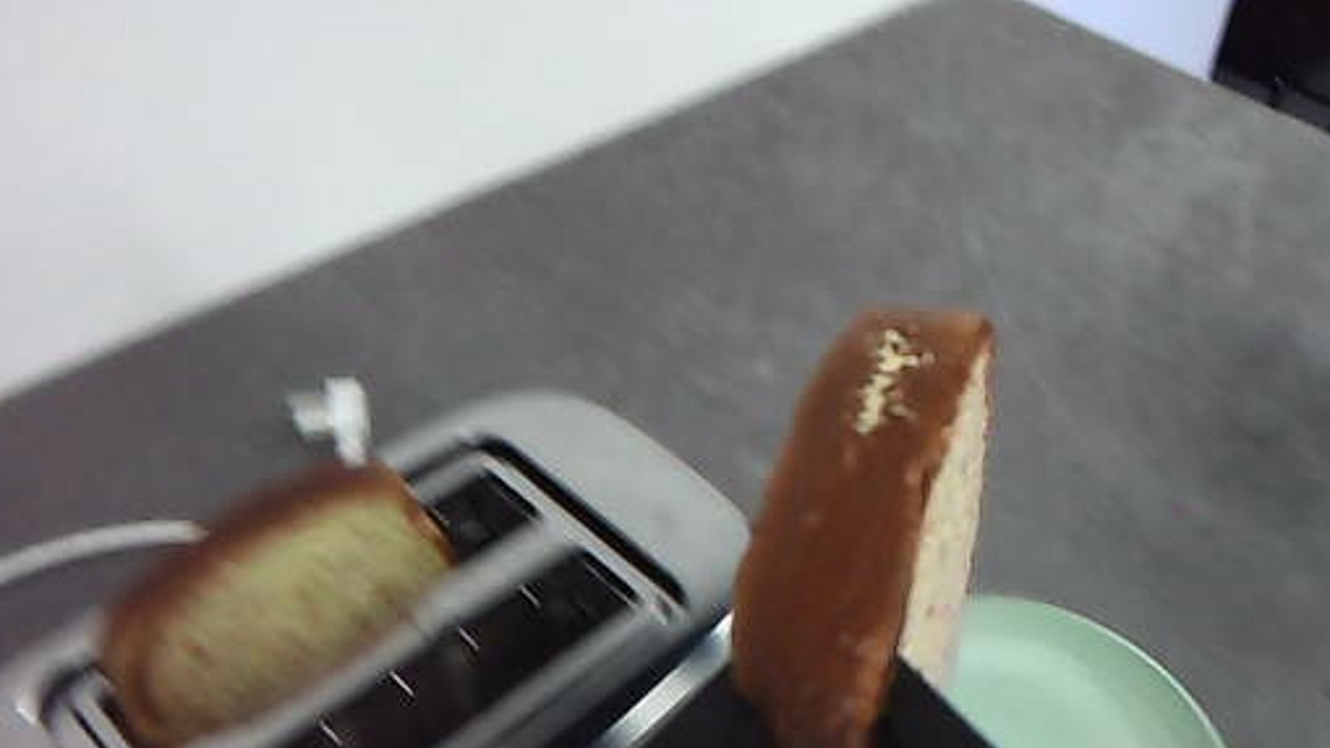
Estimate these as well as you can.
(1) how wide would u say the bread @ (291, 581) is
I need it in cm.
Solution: 6 centimetres.
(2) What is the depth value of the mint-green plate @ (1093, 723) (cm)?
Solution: 57 centimetres.
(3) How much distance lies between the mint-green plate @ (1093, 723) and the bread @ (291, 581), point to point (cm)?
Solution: 37 centimetres.
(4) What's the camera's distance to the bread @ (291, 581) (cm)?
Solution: 37 centimetres.
